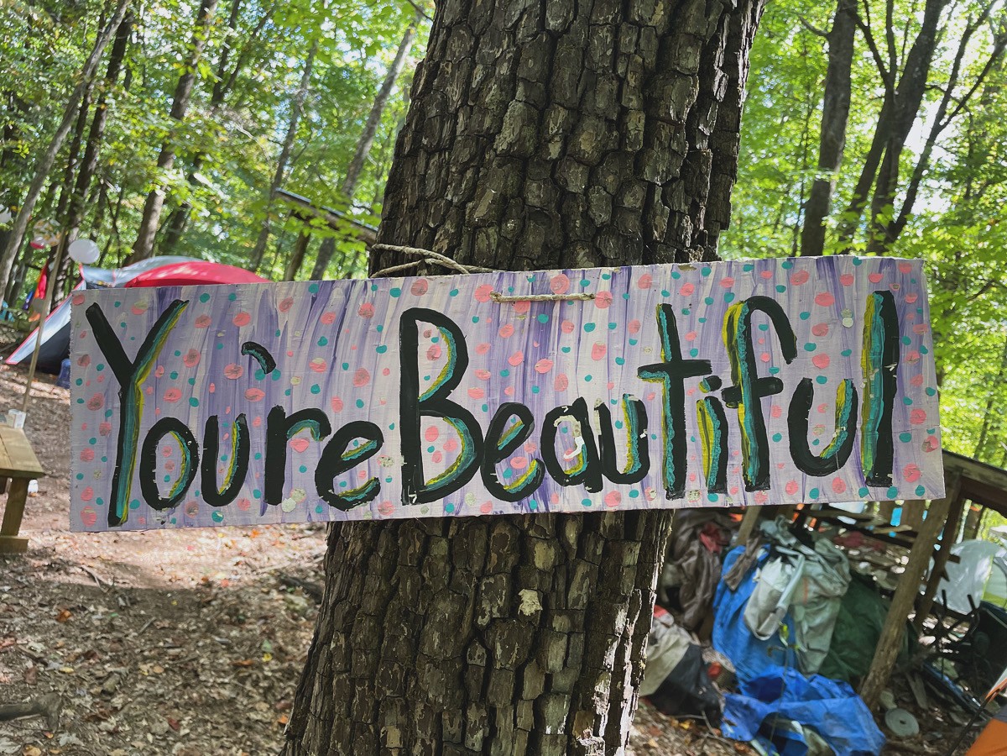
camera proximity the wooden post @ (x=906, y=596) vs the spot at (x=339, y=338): the spot at (x=339, y=338)
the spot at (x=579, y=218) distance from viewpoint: 1.60 m
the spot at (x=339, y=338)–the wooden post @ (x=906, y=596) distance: 3.20 m
